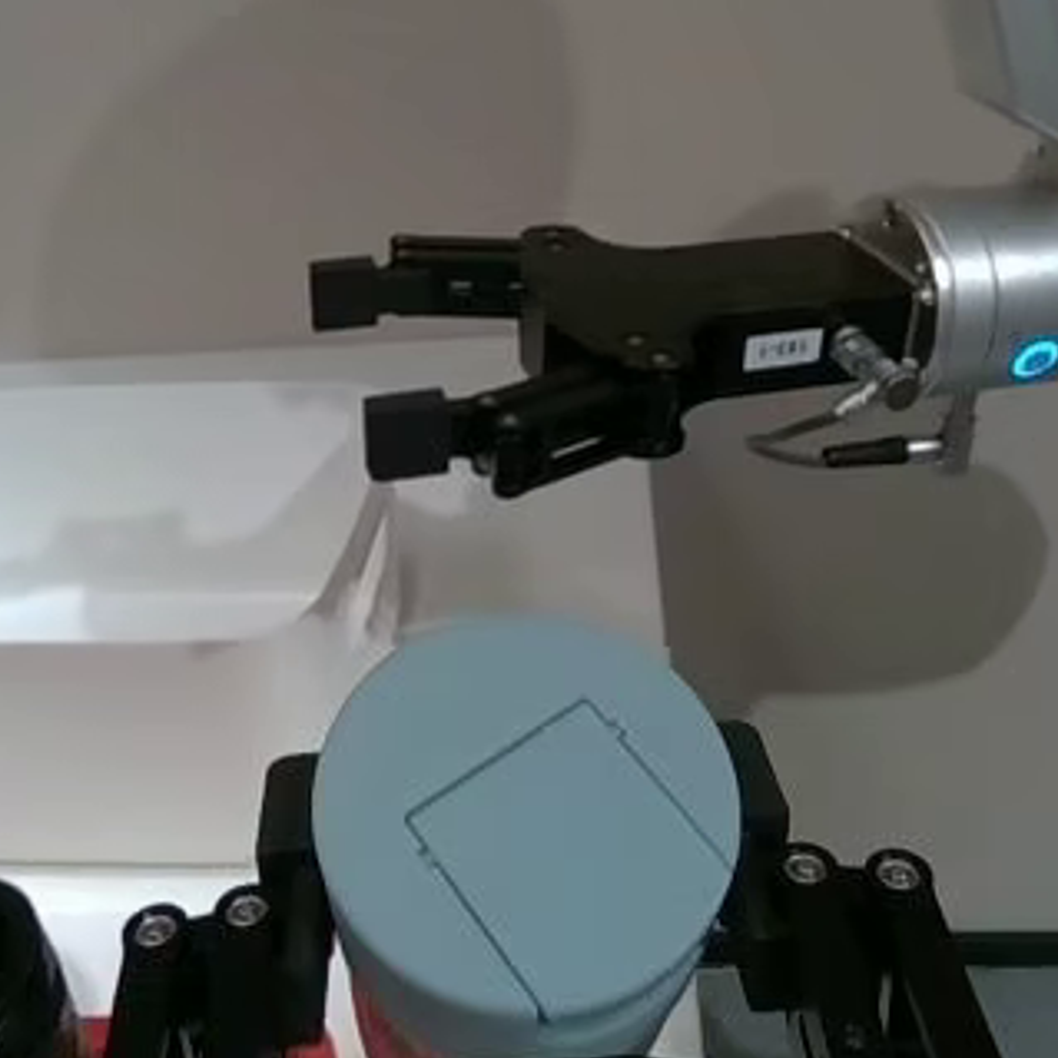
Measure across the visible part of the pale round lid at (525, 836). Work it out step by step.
Physical size ≈ 5.0 cm
Edges: (321, 857), (736, 816)
Size in pixels = sqrt((736 - 321)^2 + (857 - 816)^2) = 417 px
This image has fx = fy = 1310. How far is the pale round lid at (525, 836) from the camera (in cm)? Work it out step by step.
Distance = focal length * physical size / size in pixels = 1310 * 5.0 / 417 = 15.7 cm
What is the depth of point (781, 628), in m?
1.021
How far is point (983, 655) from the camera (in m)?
1.024
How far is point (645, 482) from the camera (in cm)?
73.2
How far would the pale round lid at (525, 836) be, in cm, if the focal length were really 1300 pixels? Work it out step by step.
Distance = focal length * physical size / size in pixels = 1300 * 5.0 / 417 = 15.6 cm
